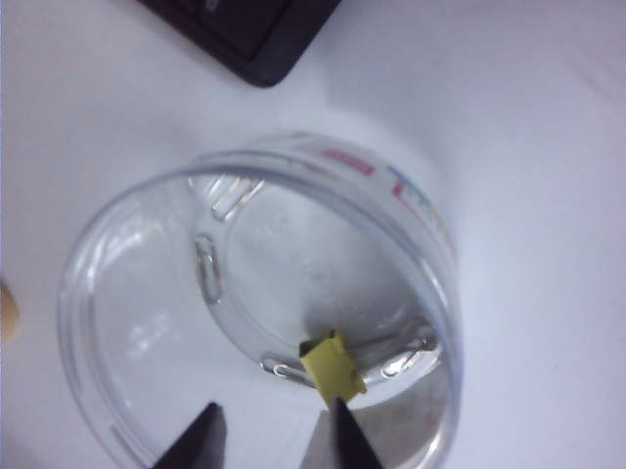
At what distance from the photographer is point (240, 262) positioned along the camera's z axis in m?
0.170

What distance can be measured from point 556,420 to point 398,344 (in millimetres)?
60

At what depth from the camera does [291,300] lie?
0.168m

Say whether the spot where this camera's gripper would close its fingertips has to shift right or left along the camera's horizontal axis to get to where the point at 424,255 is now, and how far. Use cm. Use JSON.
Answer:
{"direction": "right", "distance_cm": 4.3}

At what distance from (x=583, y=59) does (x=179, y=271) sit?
15.3 cm

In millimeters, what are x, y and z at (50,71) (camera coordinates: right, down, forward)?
(-101, -61, 167)

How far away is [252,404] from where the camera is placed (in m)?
0.189

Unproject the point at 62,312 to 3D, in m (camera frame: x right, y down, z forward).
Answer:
(-0.115, 0.034, 0.199)

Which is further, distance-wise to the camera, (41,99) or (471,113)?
(41,99)

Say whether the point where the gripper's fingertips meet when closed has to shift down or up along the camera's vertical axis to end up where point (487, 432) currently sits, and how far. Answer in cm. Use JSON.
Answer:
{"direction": "down", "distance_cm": 3.5}

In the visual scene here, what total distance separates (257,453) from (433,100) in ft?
0.534

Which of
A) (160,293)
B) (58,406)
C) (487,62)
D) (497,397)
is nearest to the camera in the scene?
(487,62)

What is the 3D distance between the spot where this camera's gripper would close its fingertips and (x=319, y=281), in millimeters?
72

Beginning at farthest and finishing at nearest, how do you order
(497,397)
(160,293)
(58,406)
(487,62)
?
1. (58,406)
2. (160,293)
3. (497,397)
4. (487,62)

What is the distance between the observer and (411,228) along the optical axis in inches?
5.66

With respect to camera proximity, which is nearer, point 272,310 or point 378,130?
point 378,130

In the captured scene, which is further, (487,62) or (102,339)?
(102,339)

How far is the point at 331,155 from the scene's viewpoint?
0.146 metres

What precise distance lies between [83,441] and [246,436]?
0.093m

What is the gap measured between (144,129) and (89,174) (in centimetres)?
3.3

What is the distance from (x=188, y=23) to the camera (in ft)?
0.416

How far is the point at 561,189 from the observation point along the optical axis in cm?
13.4

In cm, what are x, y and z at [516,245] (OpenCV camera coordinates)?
(6.2, 0.3, 14.2)

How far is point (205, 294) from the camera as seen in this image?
0.178 meters

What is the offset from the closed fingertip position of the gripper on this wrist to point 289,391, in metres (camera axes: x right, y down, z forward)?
(-0.004, 0.026, 0.087)

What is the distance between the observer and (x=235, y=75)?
14.8 cm

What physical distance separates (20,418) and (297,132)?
0.216 m
